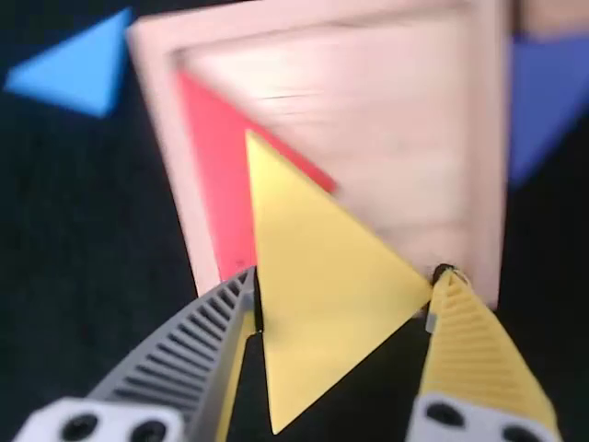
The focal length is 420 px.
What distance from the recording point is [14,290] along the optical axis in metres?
0.167

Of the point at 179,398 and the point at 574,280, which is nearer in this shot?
the point at 179,398

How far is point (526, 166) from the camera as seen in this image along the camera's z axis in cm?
15.1

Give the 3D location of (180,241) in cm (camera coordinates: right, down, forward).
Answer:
(-4.0, 1.0, 16.1)

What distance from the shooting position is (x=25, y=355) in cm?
17.6

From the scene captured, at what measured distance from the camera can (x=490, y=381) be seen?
0.083 metres

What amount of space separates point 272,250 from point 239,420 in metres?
0.109

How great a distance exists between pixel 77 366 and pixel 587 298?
21.5 cm

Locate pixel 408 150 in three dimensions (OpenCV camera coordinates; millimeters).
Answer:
(45, -24, 152)

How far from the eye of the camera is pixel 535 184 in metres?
0.155

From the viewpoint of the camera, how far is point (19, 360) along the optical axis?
0.177m

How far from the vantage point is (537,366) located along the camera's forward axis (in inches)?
7.22

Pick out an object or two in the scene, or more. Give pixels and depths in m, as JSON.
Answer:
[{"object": "light blue triangle", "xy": [79, 69], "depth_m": 0.138}]

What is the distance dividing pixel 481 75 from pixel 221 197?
99mm

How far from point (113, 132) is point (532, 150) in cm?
14.7

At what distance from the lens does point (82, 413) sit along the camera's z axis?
0.234ft

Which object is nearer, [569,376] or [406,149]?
[406,149]
